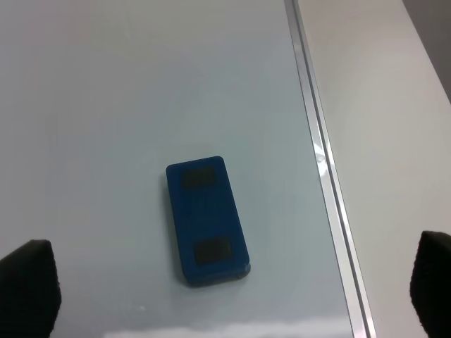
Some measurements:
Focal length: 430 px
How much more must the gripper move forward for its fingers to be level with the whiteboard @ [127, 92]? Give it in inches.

about 14.7 inches

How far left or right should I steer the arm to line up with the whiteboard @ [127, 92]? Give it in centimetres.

left: 10.0 centimetres

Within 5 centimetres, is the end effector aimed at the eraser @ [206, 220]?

no

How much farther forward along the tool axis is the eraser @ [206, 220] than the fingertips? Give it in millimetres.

about 218 millimetres

